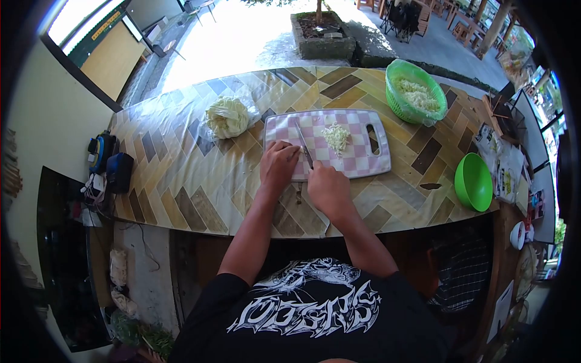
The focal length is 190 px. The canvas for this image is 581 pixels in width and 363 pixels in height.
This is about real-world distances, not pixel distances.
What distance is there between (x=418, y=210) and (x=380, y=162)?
0.189m

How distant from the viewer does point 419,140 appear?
0.501 m

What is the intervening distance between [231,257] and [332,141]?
39.4 cm

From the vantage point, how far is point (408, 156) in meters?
0.486

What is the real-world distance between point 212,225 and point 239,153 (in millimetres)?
223

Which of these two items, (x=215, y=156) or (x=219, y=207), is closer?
(x=219, y=207)

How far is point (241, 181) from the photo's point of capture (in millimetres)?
508

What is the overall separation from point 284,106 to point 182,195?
434 millimetres

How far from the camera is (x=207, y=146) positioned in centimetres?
55.9

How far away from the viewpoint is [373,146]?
50.9 cm

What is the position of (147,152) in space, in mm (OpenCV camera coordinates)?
(-573, -99, 591)

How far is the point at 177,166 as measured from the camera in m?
0.550

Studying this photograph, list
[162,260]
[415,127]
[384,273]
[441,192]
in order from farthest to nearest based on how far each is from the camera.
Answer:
[162,260] > [415,127] > [441,192] > [384,273]

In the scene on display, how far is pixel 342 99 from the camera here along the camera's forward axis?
0.568 m

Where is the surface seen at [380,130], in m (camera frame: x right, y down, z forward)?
(0.275, -0.137, 0.498)

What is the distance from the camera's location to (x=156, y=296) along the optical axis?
58.5 cm

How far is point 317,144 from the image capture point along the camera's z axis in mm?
515

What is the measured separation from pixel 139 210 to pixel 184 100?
1.567ft

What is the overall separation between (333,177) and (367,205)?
16.7 centimetres

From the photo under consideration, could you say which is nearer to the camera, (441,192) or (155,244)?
(441,192)

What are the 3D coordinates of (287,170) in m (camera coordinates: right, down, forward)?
(-0.004, -0.016, 0.463)

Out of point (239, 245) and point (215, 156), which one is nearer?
point (239, 245)

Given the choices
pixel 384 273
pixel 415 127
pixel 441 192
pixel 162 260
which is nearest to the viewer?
pixel 384 273
